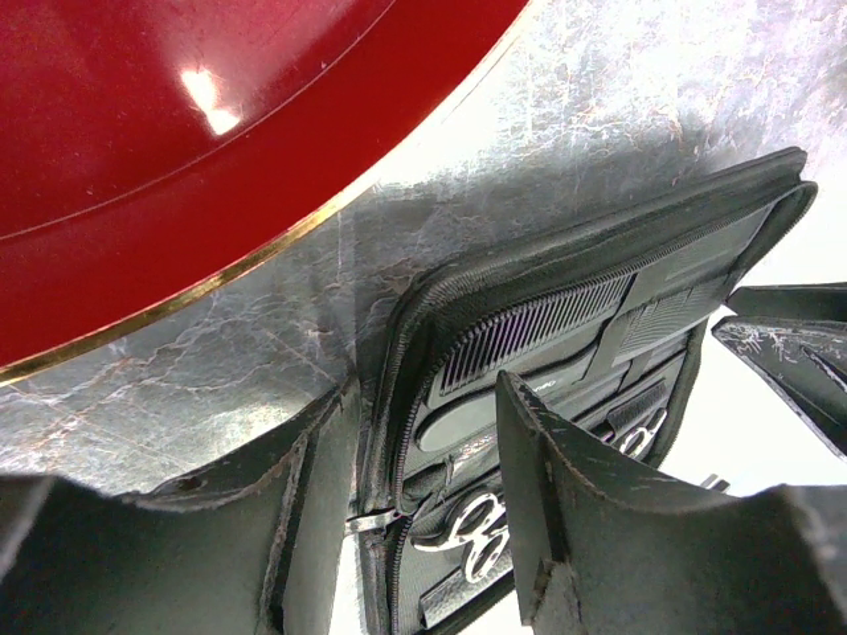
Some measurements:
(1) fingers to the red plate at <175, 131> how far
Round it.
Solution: The gap is 0.09 m.
